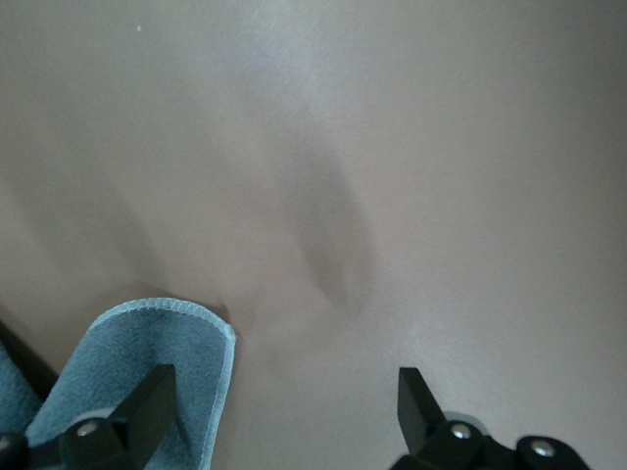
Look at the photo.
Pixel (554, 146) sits 0.194 metres from the camera.
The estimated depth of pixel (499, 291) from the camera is 0.204 metres.
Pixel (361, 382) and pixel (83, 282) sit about 0.156 metres from each other.
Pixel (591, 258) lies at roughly 0.204 metres from the camera.
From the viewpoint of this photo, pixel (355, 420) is 0.210 metres away.
